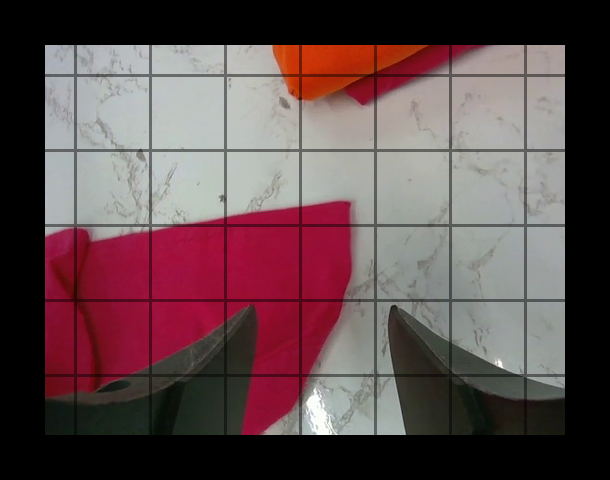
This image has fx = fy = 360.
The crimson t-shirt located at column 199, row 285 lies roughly 126 millimetres from the fingertips.
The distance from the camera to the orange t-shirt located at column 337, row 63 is 197 millimetres.
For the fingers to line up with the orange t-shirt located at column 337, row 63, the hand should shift 9 millimetres to the right.
